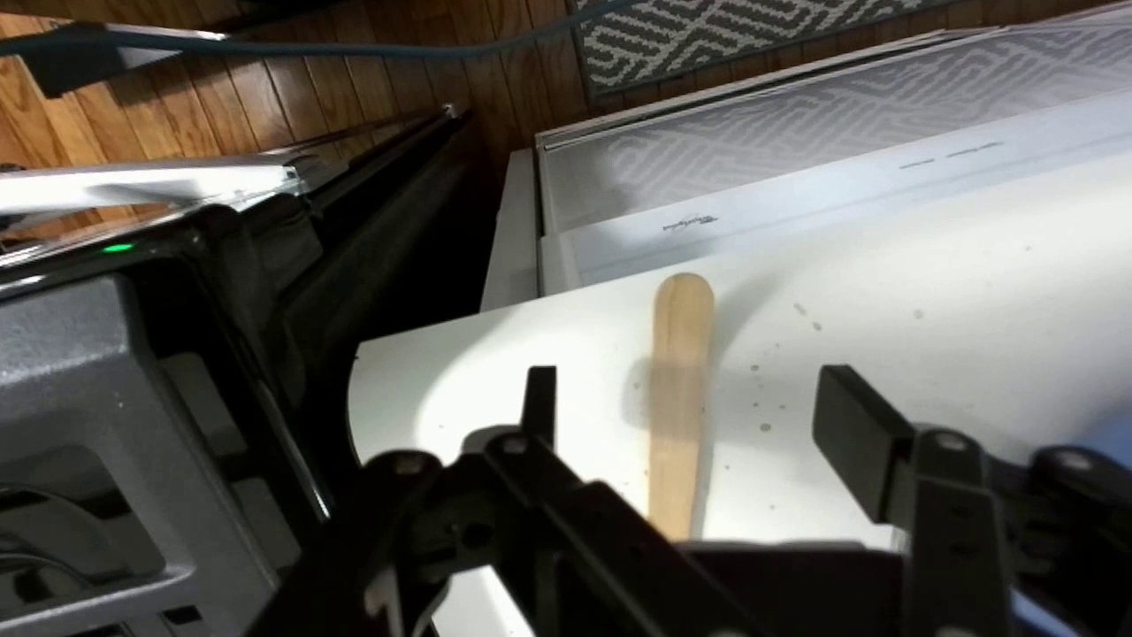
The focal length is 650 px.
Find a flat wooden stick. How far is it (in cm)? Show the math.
Position in the image: (678, 388)
Edges: (646, 404), (706, 409)
Apparent span = √((706 - 646)² + (409 - 404)²) = 60 px
Physical span ≈ 1.8 cm
Distance from the camera = focal length × physical span / apparent span = 650 × 1.8 / 60 = 19.5 cm
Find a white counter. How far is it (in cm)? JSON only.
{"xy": [936, 318], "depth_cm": 18.5}
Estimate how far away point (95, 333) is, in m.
0.142
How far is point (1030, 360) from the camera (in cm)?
19.2
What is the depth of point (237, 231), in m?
0.189
